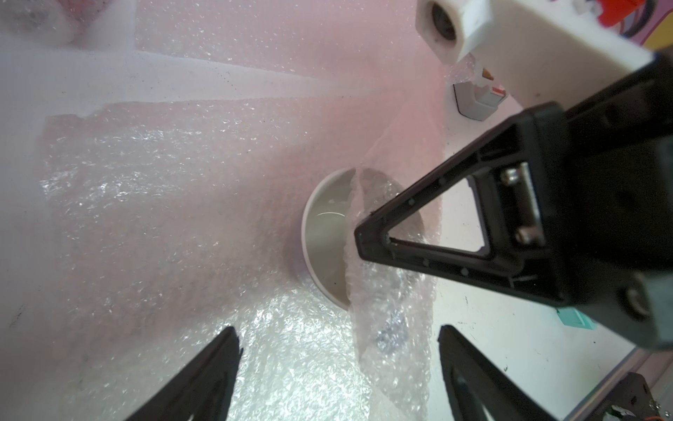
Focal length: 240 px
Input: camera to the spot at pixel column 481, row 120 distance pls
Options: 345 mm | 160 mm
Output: 345 mm
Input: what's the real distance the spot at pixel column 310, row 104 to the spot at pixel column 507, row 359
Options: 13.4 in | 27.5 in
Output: 13.4 in
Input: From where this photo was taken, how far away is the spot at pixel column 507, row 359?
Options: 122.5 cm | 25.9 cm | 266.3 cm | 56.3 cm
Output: 25.9 cm
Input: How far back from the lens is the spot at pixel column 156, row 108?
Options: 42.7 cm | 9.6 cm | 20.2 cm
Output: 20.2 cm
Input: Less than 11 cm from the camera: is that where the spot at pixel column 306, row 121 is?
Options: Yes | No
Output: No
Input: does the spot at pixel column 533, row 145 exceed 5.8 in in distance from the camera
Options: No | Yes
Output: No
